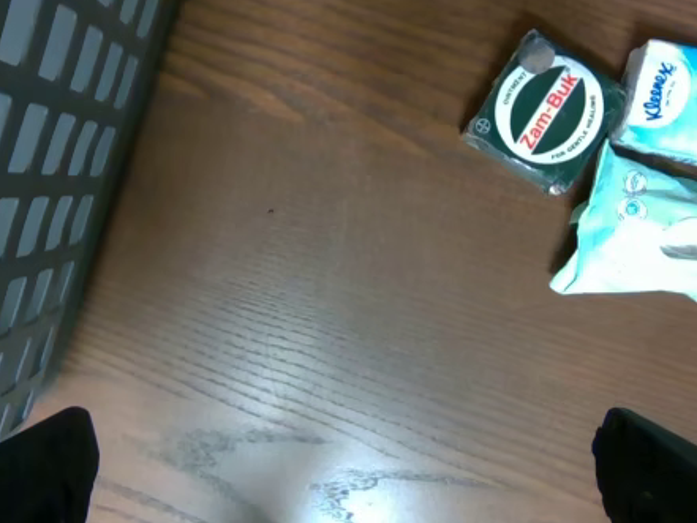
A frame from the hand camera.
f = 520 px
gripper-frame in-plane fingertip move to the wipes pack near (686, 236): Right by 18 cm, down by 3 cm
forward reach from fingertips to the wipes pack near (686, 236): 17 cm
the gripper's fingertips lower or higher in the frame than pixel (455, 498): Higher
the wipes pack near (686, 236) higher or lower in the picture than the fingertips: Higher
